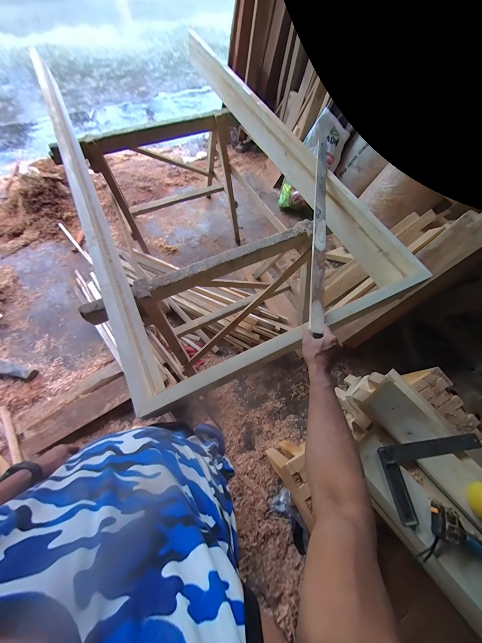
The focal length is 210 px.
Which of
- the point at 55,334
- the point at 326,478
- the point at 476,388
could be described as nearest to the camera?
the point at 326,478

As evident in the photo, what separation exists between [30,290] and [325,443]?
2211 mm

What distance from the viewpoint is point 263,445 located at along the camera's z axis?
49.85 inches

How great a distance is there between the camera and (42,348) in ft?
4.80

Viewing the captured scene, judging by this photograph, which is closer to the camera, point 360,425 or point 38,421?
point 360,425

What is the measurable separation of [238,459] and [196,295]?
1041mm

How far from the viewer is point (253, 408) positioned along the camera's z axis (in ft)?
4.38

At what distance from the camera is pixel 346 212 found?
2.747ft

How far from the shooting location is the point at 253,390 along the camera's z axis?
138.8cm

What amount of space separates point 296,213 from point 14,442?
260.1 cm

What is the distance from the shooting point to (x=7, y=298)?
5.157 ft

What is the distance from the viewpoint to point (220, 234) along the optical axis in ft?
6.16

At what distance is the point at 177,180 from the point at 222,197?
1.686ft

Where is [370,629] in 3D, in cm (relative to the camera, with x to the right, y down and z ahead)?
(10.1, 24.1, 16.6)

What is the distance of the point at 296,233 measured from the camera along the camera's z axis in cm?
91.8

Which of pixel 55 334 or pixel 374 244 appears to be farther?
pixel 55 334

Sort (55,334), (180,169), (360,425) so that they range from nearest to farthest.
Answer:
(360,425) < (55,334) < (180,169)

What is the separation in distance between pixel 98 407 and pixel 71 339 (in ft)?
1.81

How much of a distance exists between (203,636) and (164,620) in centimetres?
2.7

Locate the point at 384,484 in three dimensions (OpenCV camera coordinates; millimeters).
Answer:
(411, 466, 606)

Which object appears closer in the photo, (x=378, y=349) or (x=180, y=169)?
(x=378, y=349)

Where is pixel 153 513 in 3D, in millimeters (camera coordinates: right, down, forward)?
(-90, 198, 218)

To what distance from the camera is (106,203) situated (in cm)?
197.0
